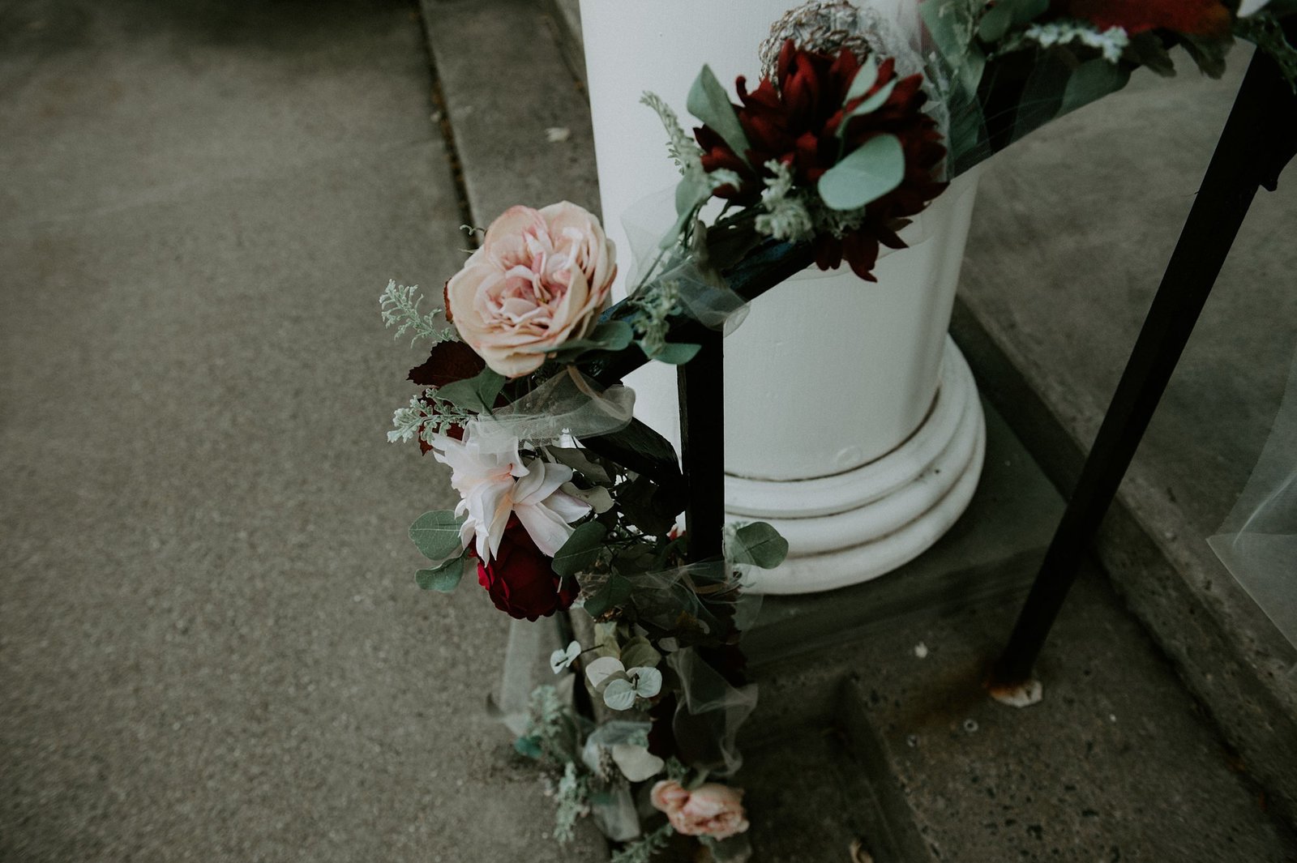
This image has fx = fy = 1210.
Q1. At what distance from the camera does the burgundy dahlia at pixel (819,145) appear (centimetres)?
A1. 64.1 centimeters

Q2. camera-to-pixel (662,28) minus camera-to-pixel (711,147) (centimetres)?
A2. 17.7 centimeters

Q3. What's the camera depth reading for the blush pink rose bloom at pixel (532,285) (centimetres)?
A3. 66.1 centimeters

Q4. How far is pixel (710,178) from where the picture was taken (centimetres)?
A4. 64.8 centimeters

